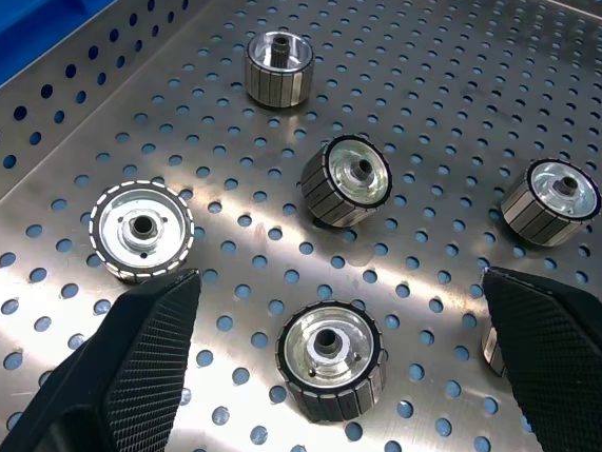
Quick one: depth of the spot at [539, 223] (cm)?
about 20 centimetres

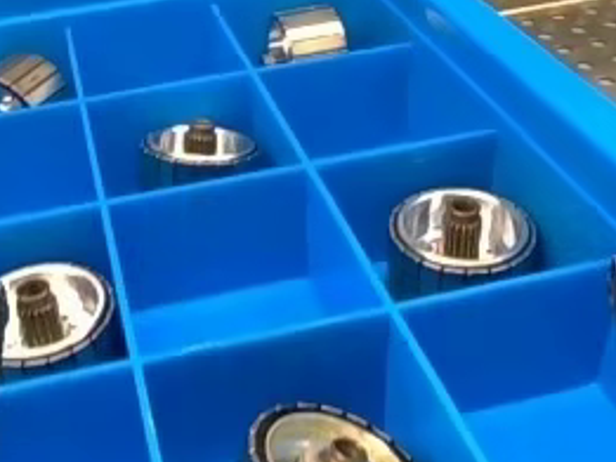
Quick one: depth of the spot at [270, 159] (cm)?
about 26 centimetres

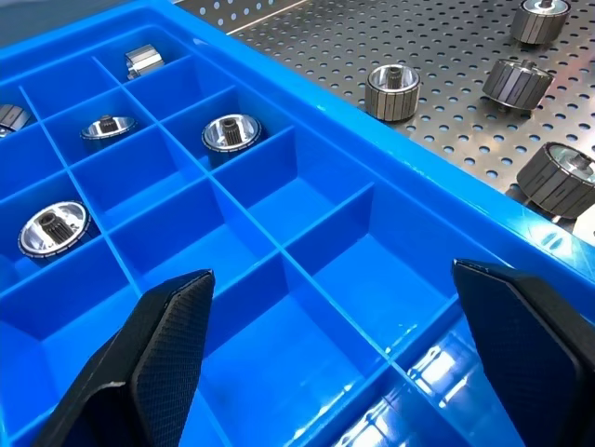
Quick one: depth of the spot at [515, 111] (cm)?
about 25 centimetres

